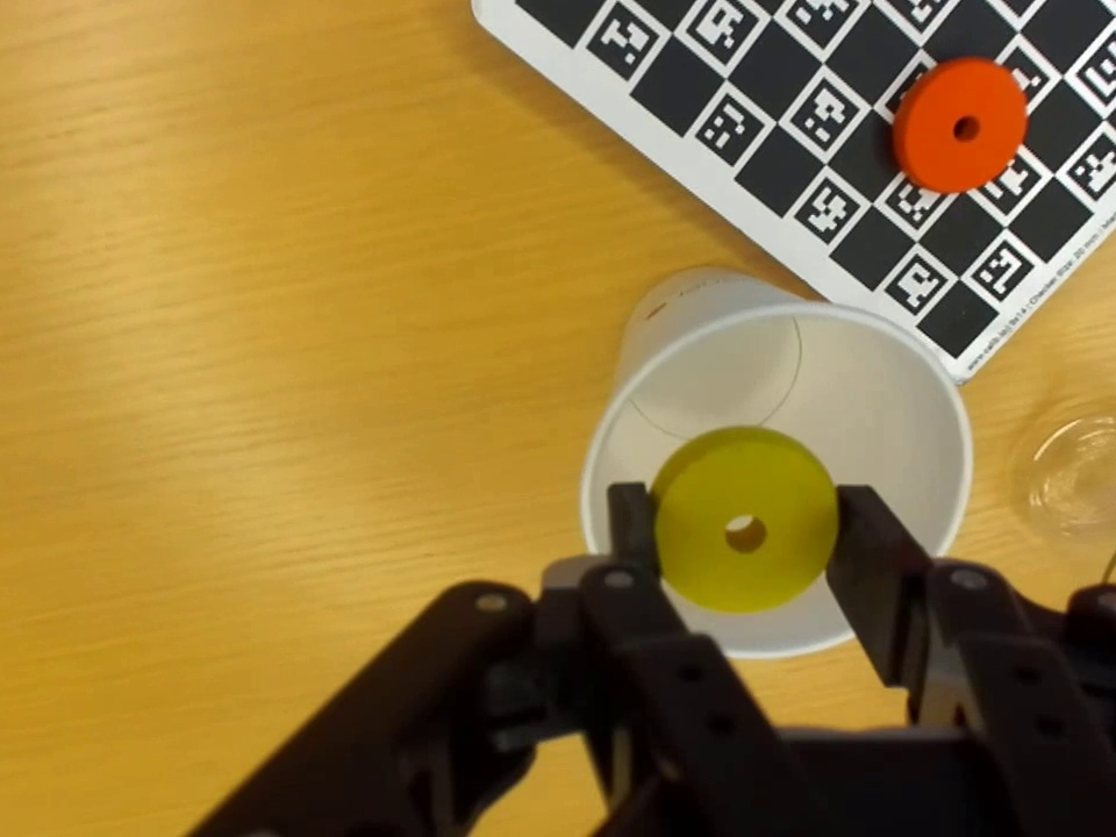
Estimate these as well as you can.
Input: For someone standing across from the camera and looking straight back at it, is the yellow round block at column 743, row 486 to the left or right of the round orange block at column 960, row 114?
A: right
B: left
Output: A
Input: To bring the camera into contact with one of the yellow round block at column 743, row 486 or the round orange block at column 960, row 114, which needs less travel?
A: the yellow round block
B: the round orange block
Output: A
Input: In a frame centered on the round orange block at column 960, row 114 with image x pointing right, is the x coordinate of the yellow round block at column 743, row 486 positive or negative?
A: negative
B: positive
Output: A
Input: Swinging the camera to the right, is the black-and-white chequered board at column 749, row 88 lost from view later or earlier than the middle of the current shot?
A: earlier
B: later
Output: B
